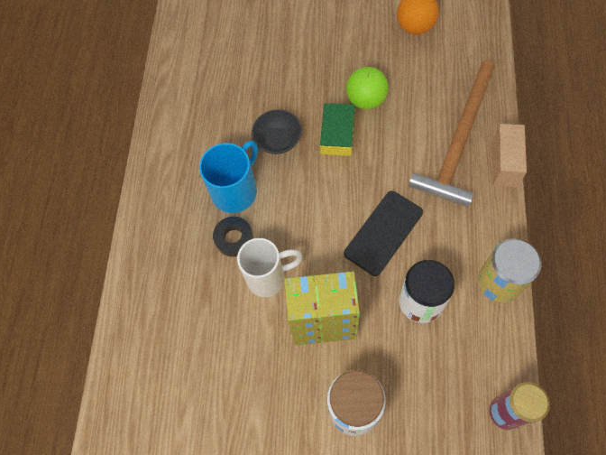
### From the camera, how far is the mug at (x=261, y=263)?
Approximately 108.3 centimetres

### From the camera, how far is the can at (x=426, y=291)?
Approximately 94.0 centimetres

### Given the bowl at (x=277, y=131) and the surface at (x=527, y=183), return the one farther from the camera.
The surface at (x=527, y=183)

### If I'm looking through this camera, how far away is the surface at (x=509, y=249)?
Approximately 95.8 centimetres

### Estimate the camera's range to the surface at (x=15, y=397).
Approximately 179.4 centimetres

